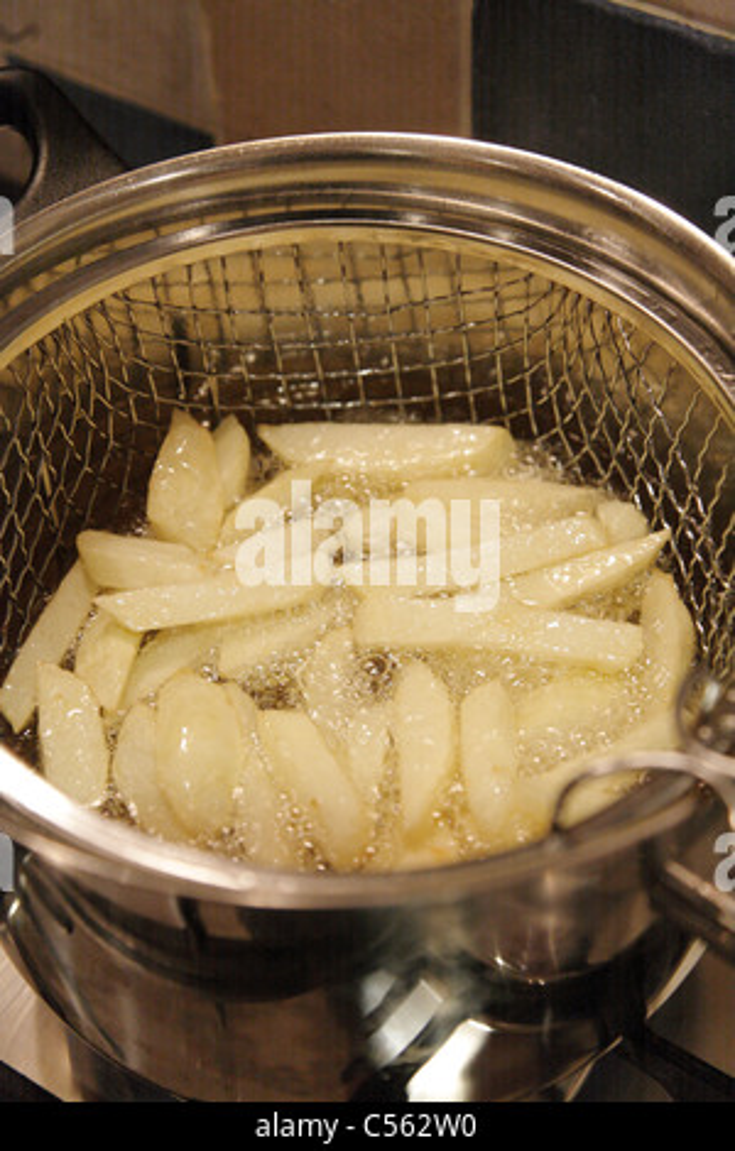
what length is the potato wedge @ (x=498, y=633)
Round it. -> 8 cm
